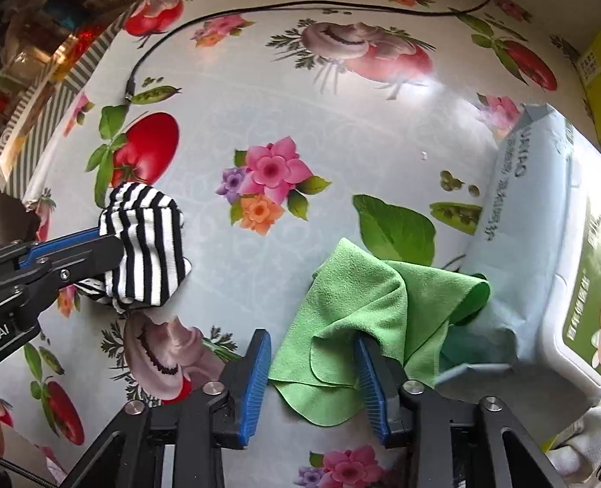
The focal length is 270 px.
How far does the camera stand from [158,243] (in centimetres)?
12.9

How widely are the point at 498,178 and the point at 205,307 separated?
173 mm

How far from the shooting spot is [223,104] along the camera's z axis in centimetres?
16.1

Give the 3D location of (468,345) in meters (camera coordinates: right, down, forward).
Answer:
(0.064, 0.038, 0.083)

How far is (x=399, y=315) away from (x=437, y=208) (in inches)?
2.50

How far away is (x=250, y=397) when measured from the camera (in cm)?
7.6

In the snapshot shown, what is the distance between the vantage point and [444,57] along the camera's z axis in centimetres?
14.9

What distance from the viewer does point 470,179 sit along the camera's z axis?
0.429 ft

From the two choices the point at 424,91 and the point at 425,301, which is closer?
the point at 425,301

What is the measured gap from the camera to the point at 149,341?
0.140 metres

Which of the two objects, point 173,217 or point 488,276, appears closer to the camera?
point 488,276

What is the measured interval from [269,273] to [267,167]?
59 millimetres

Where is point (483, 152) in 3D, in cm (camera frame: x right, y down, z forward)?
(11.1, -5.9, 13.2)

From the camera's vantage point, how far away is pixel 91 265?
4.08 inches

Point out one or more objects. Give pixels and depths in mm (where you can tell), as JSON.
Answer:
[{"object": "crumpled green cloth", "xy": [355, 302], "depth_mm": 118}, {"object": "wipes pack", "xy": [552, 240]}]

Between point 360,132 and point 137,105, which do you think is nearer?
point 360,132

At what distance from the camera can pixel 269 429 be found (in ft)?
0.401

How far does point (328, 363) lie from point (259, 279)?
0.055 metres
